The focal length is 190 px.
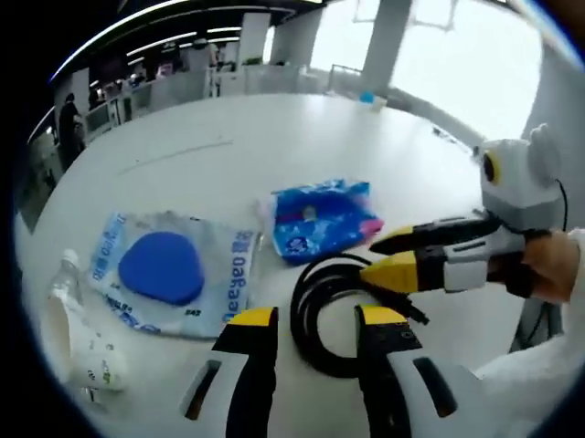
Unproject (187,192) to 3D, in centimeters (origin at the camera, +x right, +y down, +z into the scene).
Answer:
(-17.5, -4.5, 23.1)

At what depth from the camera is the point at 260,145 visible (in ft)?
1.15

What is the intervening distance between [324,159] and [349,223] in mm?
169

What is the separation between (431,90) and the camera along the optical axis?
146.8 cm

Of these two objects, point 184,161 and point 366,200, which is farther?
point 184,161

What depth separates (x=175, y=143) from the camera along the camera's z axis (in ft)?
1.09

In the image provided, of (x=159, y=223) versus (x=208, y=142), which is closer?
(x=159, y=223)

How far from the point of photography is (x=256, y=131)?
1.308 feet

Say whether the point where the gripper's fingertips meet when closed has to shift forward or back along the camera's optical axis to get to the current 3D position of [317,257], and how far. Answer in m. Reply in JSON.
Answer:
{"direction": "forward", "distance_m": 0.068}

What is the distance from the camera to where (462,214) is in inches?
12.15

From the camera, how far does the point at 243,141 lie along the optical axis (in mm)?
355

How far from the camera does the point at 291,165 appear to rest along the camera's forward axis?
1.020 feet

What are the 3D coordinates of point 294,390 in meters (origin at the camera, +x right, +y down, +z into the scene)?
(-0.013, 0.125, 0.107)

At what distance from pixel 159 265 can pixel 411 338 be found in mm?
207

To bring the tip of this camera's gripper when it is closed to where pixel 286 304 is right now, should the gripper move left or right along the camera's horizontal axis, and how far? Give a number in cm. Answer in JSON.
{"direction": "left", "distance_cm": 1.9}

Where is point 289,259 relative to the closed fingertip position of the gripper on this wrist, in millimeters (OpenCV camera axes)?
(-18, -18, 55)

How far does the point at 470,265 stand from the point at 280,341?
0.15 m

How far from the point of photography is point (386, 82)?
191.1 cm

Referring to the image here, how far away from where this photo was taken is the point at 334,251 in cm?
20.1

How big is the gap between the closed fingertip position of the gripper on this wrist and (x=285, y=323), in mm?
42

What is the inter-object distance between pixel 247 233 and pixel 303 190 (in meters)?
0.07

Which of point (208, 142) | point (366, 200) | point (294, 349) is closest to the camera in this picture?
point (294, 349)

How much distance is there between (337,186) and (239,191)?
133 mm

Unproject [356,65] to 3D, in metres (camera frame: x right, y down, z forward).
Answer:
(0.700, -2.525, 2.242)

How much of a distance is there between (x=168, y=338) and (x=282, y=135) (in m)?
0.42

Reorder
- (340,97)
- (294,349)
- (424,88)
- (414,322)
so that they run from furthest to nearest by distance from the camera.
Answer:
(424,88)
(340,97)
(414,322)
(294,349)

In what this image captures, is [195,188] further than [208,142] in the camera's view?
No
